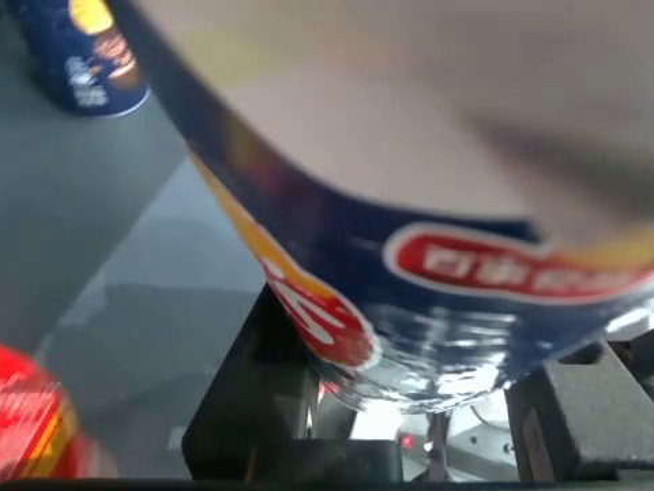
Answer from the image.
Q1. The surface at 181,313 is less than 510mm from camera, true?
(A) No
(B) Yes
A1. B

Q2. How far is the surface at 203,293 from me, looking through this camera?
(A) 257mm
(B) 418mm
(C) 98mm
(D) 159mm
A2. A

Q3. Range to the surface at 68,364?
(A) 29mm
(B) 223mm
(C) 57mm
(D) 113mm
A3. B

